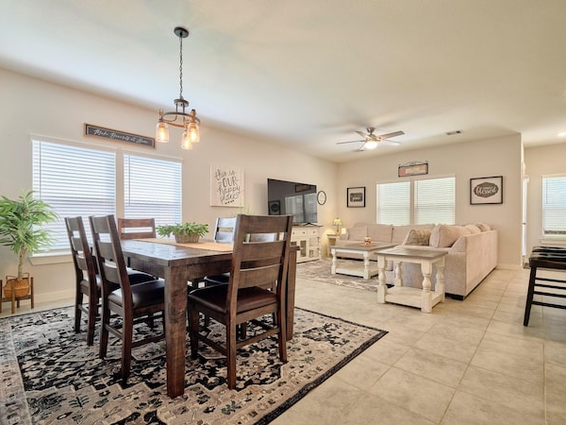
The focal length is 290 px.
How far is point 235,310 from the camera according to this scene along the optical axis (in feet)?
5.76

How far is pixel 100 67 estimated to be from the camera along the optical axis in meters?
3.14

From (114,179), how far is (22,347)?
231 centimetres

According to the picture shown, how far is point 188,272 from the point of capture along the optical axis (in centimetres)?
173

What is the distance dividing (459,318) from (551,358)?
0.83m

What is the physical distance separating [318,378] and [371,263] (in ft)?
13.2

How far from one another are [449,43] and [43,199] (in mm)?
4660

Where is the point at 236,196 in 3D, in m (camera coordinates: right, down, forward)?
(-0.87, -0.29, 5.51)

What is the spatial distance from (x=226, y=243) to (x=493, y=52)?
3.15 m

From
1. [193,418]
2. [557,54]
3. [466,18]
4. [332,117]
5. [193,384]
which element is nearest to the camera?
[193,418]

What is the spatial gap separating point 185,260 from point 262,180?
14.7ft

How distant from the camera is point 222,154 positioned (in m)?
5.30

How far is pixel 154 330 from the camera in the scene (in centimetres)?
262

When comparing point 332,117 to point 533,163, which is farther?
point 533,163

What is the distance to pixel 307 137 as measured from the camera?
5.78m

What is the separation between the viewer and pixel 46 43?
2749mm

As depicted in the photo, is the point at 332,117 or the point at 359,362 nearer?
the point at 359,362

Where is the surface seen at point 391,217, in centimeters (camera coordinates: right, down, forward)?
(272, 13, 722)

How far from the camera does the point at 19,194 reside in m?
3.34

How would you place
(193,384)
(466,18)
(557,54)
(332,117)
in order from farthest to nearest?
(332,117)
(557,54)
(466,18)
(193,384)

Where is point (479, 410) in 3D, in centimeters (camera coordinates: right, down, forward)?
(105, 105, 154)

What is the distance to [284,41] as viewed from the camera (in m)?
2.65
